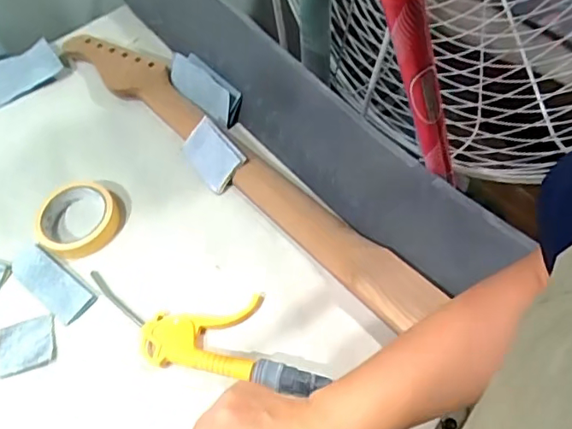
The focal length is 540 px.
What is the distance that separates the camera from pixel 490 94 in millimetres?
668

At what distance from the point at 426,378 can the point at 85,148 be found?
0.55 metres

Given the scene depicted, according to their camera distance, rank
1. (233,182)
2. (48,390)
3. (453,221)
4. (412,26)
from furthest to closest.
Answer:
(233,182), (48,390), (453,221), (412,26)

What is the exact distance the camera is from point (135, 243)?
2.046 ft

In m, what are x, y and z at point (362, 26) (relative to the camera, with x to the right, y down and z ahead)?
(0.090, -0.220, 0.628)

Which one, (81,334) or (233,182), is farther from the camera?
(233,182)

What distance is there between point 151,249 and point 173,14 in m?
0.33

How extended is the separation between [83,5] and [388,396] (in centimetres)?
91.0

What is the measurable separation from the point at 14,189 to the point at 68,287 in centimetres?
18.4

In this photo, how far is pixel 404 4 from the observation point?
0.29 meters

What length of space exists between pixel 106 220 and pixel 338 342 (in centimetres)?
29.9

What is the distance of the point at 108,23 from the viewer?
0.82 m

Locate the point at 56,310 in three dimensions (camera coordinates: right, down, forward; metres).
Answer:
(-0.250, 0.105, 0.577)

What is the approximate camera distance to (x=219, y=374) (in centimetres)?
51.9

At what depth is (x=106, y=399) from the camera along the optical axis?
0.53 metres

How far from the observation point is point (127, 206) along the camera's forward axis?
65.1 cm

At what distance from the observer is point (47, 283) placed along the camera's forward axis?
0.59 m

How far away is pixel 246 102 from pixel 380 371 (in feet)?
1.33

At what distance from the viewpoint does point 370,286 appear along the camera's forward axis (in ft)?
1.76

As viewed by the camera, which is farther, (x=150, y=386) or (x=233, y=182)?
(x=233, y=182)

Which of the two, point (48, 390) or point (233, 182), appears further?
point (233, 182)

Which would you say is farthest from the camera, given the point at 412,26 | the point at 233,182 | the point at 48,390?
the point at 233,182

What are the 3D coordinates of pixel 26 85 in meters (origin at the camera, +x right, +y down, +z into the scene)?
(-0.375, -0.187, 0.765)
